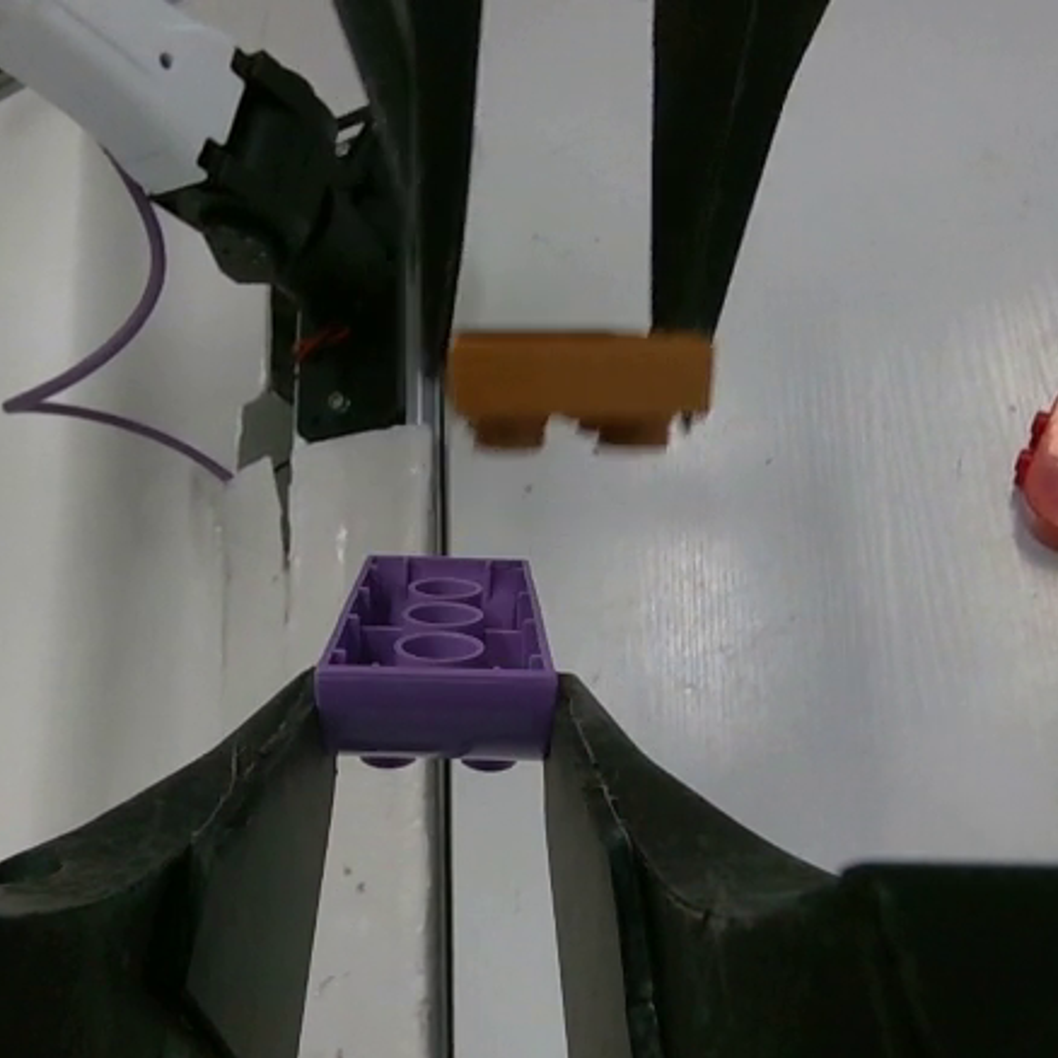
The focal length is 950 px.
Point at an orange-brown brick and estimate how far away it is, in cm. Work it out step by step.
Location: (576, 385)
Edges: (448, 390), (711, 390)
Apparent span = 711 - 448 = 263 px
Actual span: about 3.2 cm
Depth = focal length * actual span / apparent span = 950 * 3.2 / 263 = 11.6 cm
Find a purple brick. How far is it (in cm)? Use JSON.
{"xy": [443, 634], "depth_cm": 14.5}
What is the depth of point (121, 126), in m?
0.409
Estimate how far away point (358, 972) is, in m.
0.458
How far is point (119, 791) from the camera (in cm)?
57.6
